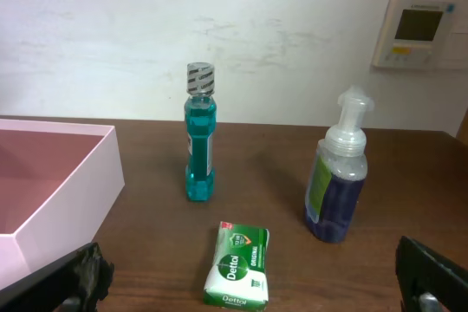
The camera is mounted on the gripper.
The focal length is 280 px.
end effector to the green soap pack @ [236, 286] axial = 0.102 m
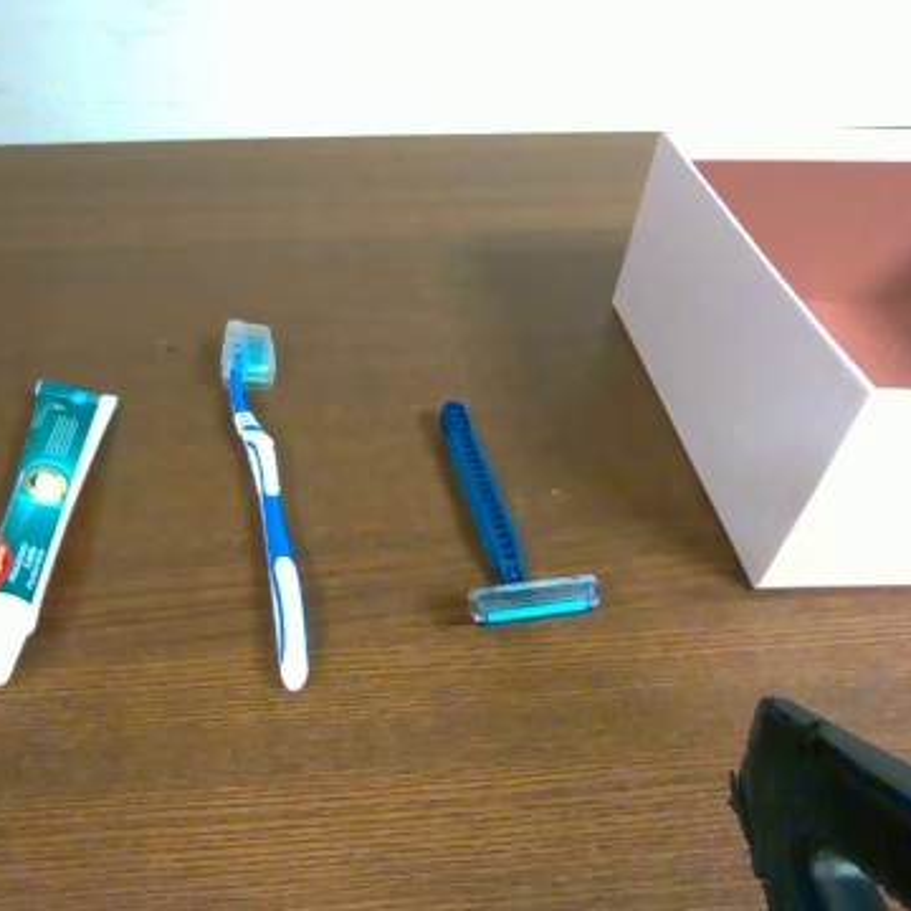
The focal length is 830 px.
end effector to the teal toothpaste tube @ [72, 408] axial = 0.243 m
